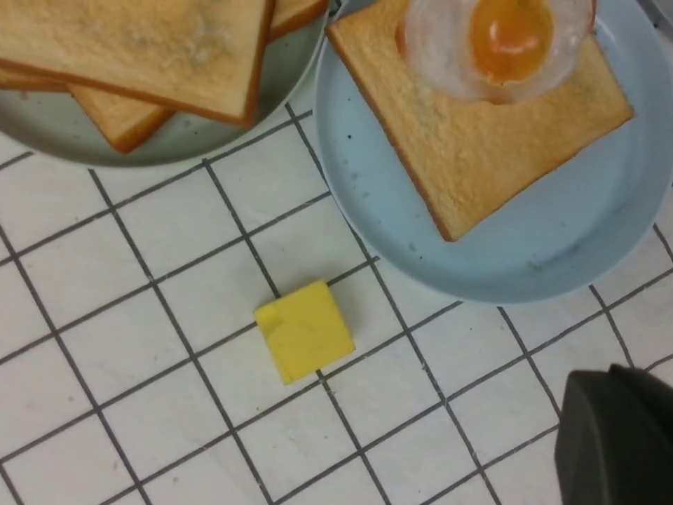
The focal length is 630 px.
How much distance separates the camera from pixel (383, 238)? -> The z-distance from the camera to pixel (383, 238) is 31.3 cm.
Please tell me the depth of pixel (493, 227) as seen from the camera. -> Pixel (493, 227) is at a depth of 32.3 cm.
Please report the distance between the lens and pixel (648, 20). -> The camera is separated from pixel (648, 20) by 31.9 cm.
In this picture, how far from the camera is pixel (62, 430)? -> Pixel (62, 430) appears at a camera distance of 29.5 cm.
